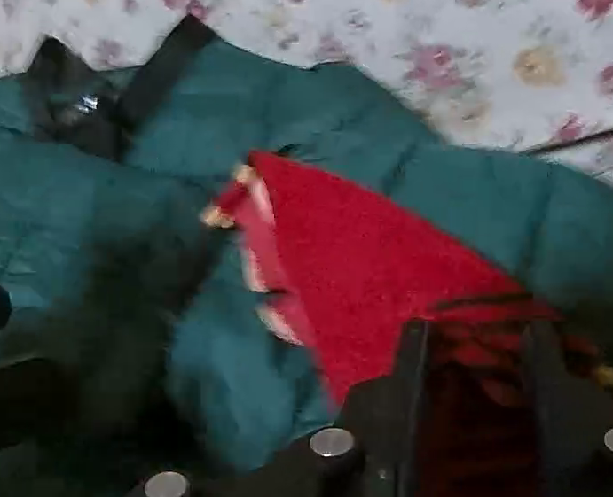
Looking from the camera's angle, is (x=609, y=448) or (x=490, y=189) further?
(x=490, y=189)

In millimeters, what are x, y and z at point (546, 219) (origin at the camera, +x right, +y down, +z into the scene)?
(70, -8, 150)

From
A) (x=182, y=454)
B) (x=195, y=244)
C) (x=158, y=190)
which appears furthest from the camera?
(x=158, y=190)

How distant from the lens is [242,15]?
1.095 feet

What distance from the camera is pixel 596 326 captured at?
133mm

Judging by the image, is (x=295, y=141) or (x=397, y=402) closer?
(x=397, y=402)

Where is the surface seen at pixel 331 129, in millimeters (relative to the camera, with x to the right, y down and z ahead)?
(11, -55, 252)

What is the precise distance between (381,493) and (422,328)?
1.75 inches

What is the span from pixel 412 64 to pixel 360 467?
256 mm

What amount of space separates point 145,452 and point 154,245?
3.69 inches

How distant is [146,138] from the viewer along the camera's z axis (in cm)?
31.5

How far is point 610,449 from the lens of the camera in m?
0.069

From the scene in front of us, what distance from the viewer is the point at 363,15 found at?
0.299m

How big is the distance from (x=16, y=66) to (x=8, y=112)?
0.108 metres

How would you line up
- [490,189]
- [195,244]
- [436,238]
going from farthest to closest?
[195,244]
[490,189]
[436,238]

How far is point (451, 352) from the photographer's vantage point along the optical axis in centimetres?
11.7

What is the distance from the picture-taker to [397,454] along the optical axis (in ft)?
0.263

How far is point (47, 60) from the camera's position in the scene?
1.203 ft

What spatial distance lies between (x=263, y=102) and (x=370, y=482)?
0.235 metres

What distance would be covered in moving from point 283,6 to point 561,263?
0.254 m

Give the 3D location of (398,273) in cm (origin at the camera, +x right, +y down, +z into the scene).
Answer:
(2.3, 0.6, 13.5)

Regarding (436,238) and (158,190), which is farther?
(158,190)

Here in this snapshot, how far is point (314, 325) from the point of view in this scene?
142 mm
